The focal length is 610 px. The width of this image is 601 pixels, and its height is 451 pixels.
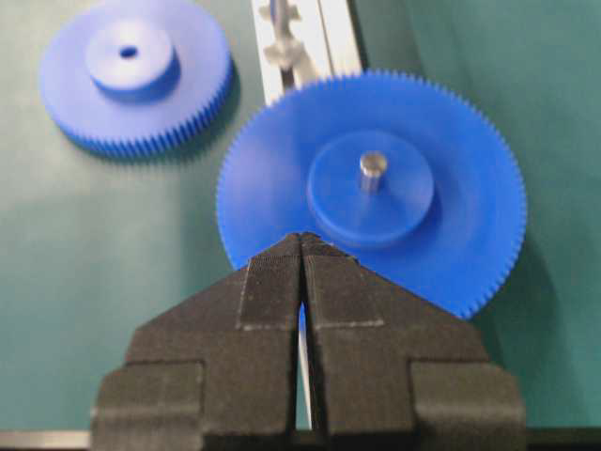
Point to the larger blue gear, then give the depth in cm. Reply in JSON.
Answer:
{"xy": [376, 188], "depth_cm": 26.8}

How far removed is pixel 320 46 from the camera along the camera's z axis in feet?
1.145

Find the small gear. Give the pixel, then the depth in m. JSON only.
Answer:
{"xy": [134, 73], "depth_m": 0.339}

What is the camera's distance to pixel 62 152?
0.348m

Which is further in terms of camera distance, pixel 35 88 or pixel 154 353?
pixel 35 88

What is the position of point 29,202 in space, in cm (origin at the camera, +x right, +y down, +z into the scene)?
(-14.7, -1.8, 33.6)

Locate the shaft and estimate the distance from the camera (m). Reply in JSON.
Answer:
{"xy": [277, 19], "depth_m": 0.336}

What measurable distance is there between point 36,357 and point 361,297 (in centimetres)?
24.2

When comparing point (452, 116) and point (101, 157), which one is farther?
point (101, 157)

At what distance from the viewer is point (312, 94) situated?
30.6cm

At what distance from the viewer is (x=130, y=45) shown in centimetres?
34.8

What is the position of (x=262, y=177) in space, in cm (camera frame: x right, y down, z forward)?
(-1.6, -2.7, 29.0)

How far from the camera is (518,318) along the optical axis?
301 millimetres

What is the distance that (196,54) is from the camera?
355 millimetres

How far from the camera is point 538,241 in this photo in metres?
0.318

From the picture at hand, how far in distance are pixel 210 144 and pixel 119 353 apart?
0.125 metres

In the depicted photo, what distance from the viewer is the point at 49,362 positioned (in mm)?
298

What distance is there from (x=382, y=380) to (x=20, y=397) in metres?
0.262

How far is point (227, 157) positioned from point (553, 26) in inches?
8.86

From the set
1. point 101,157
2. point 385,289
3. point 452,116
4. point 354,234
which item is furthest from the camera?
point 101,157
